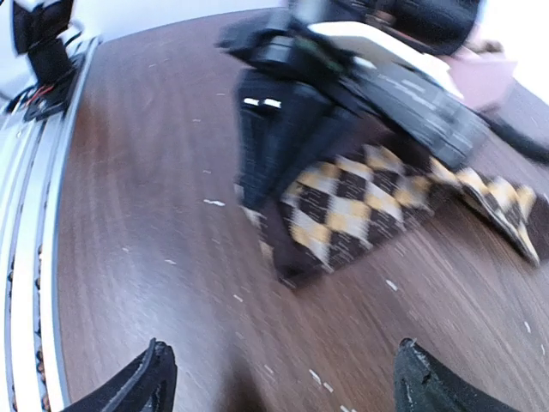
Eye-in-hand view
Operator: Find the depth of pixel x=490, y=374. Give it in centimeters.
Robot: 11.8 cm
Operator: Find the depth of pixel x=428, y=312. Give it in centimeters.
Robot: 14.7 cm
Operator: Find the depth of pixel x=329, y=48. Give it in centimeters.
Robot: 13.2 cm
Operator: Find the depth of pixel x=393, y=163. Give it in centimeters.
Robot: 21.0 cm
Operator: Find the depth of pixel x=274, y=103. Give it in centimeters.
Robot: 15.1 cm
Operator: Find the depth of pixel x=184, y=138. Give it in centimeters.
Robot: 23.6 cm
